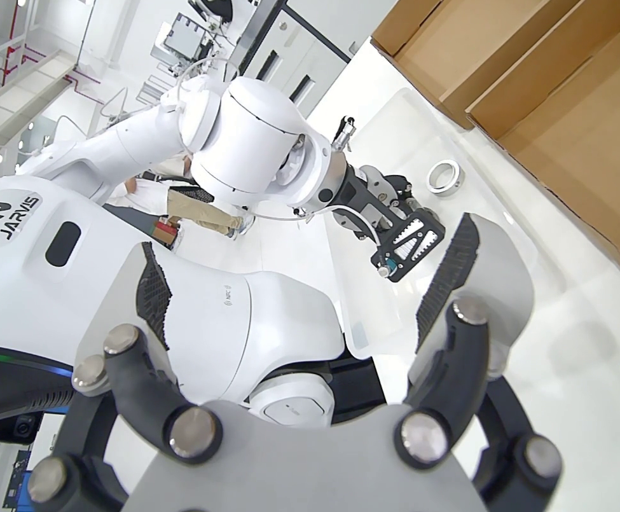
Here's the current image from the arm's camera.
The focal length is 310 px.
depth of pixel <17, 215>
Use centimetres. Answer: about 32.5 centimetres
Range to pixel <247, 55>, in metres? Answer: about 0.869 metres
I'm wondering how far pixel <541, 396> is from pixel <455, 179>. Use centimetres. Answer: about 25.1 centimetres
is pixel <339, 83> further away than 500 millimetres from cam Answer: yes
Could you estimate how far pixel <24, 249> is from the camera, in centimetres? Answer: about 31.1 centimetres
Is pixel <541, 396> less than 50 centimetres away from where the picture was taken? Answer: yes
